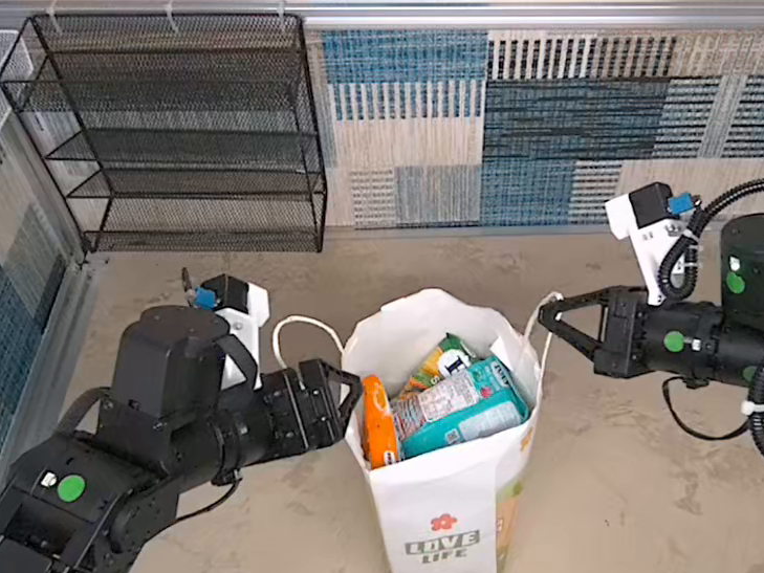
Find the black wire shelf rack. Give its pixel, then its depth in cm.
(160, 132), 112.4 cm
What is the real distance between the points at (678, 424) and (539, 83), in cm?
62.6
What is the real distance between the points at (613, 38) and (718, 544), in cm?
64.9
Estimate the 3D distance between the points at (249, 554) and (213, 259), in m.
0.487
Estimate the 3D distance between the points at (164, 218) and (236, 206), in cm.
11.7
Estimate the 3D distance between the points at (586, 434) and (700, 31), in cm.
54.8
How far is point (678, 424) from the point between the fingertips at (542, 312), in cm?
14.5
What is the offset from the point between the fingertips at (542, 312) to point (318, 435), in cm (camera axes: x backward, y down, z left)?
7.6, 9.3, 18.2
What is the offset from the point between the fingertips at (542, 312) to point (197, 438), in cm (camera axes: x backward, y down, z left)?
15.0, 8.3, 25.2
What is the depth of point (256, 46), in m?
1.022
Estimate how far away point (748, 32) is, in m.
1.047
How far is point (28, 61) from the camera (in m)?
0.947
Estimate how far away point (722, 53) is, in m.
1.067
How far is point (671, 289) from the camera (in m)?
0.599
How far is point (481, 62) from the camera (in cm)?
106.6
